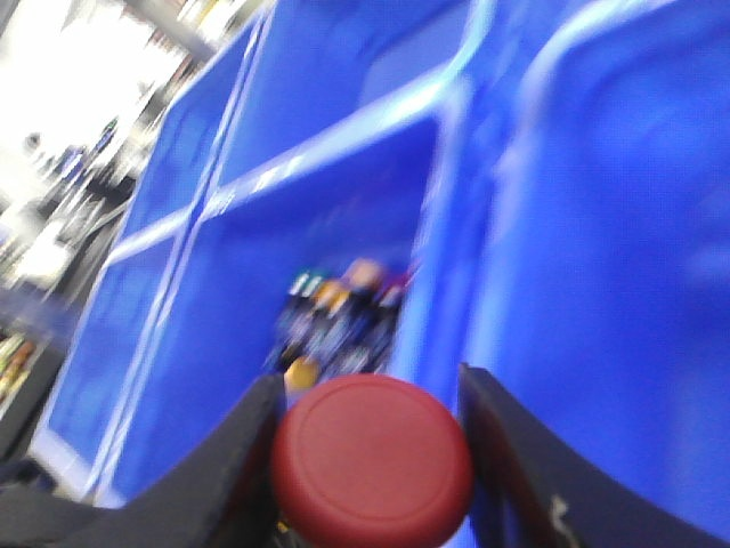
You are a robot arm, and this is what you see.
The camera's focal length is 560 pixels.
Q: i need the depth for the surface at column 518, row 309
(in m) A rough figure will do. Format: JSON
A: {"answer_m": 0.25}
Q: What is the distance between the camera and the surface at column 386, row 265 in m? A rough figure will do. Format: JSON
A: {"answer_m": 0.60}
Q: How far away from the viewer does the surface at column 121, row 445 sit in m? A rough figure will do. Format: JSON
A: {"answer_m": 0.57}
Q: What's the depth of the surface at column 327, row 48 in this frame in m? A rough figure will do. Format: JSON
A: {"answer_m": 0.79}
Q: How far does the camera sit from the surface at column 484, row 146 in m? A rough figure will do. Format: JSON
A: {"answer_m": 0.34}
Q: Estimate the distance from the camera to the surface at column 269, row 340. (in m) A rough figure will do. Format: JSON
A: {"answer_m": 0.68}
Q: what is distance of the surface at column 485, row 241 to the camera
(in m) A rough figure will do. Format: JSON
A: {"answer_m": 0.33}
